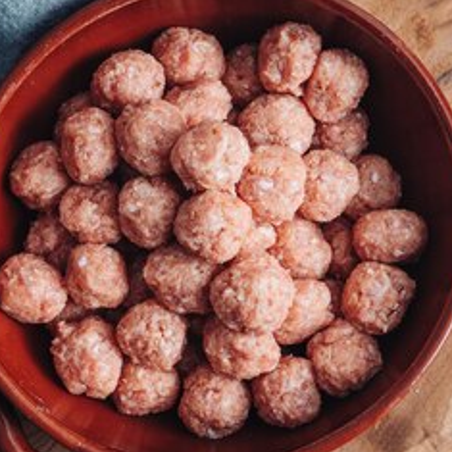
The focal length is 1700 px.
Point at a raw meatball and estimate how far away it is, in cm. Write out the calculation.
Location: (252, 293)
Opposite edges: (212, 301), (295, 285)
Span in the image = √((295 - 212)² + (301 - 285)²) = 85 px
Physical span ≈ 2.8 cm
Distance from the camera = focal length · physical span / span in the image = 1700 · 2.8 / 85 = 56.0 cm
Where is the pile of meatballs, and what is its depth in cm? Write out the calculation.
Location: (214, 231)
Opposite edges: (68, 389), (364, 66)
Span in the image = √((364 - 68)² + (389 - 66)²) = 438 px
Physical span ≈ 15.0 cm
Distance from the camera = focal length · physical span / span in the image = 1700 · 15.0 / 438 = 58.2 cm
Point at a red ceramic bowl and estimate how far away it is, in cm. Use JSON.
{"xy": [6, 222], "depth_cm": 60.0}
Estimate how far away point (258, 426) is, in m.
0.59
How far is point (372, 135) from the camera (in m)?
0.62
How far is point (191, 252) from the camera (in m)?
0.57
